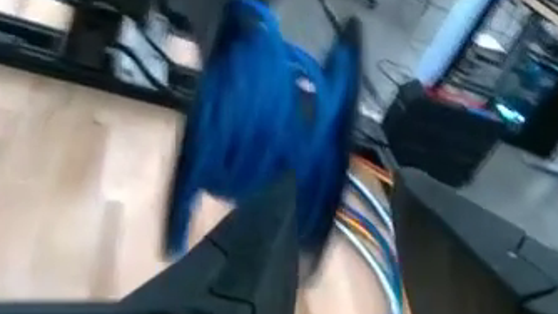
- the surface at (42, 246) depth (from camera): 0.403 m.
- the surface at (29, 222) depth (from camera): 0.414 m.
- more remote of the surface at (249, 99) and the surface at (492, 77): The surface at (492, 77).
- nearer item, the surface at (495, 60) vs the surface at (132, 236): The surface at (132, 236).
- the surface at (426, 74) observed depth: 2.420 m.
